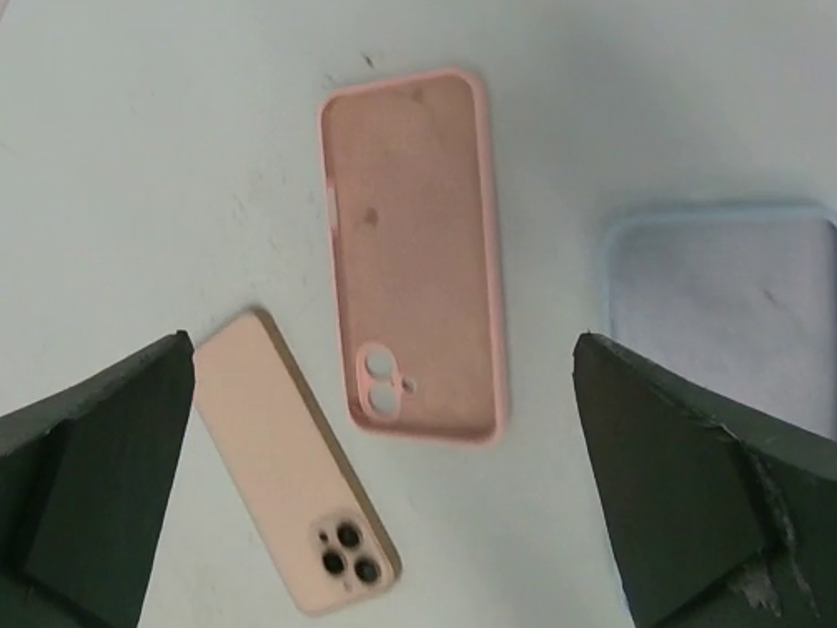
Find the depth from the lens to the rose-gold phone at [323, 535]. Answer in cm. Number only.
33.6
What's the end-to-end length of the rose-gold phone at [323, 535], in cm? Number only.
15.7
